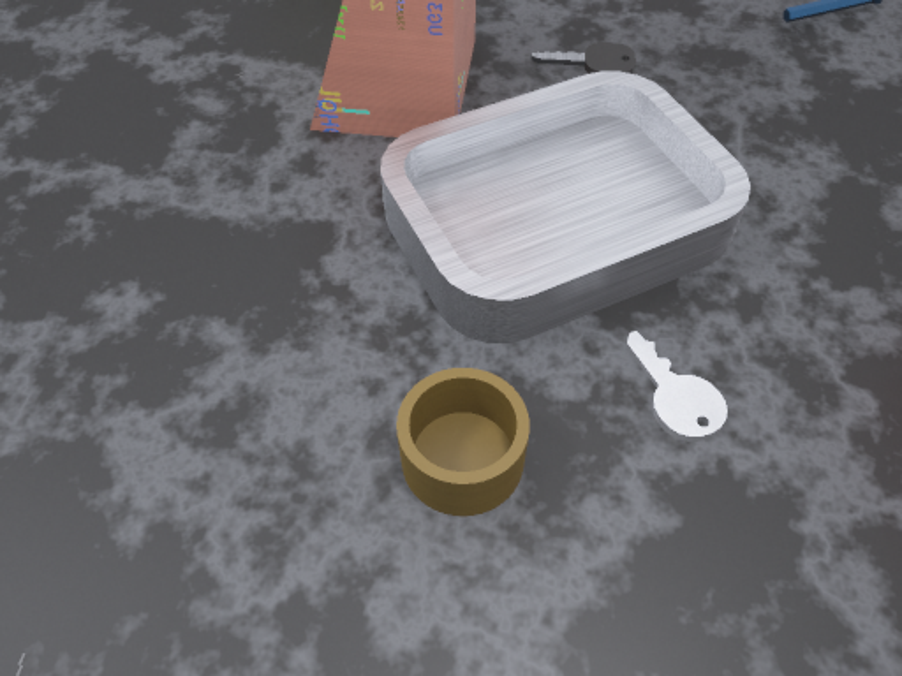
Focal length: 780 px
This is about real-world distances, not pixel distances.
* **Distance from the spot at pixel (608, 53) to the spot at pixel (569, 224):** 11.8 cm
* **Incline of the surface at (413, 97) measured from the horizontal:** 90°
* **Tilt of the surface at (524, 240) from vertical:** 90°
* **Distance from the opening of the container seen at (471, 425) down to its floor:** 2.1 cm
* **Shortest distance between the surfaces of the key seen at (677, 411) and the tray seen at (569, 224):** 1.5 cm
